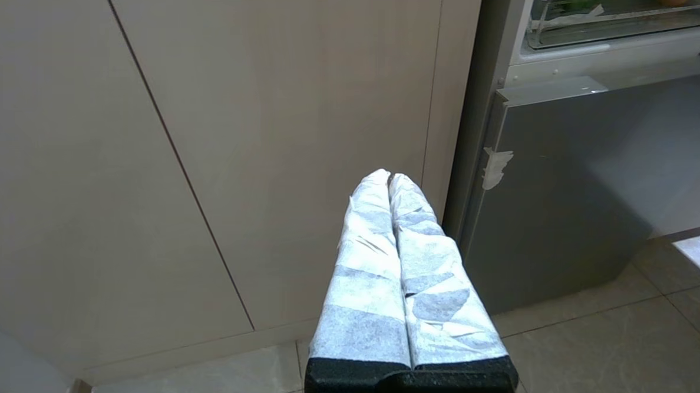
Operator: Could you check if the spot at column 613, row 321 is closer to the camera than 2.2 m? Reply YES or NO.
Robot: YES.
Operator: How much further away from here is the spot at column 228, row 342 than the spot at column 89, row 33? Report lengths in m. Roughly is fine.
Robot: ~0.62 m.
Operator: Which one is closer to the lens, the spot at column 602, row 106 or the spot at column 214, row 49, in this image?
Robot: The spot at column 214, row 49.
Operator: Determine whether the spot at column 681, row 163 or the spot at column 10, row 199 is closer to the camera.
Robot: The spot at column 10, row 199.
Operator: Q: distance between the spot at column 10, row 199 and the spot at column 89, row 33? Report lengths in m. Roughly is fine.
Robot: ~0.33 m.
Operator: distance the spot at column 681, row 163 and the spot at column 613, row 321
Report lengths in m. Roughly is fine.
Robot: ~0.57 m.
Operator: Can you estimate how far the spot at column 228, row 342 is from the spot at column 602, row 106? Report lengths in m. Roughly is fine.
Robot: ~1.08 m.
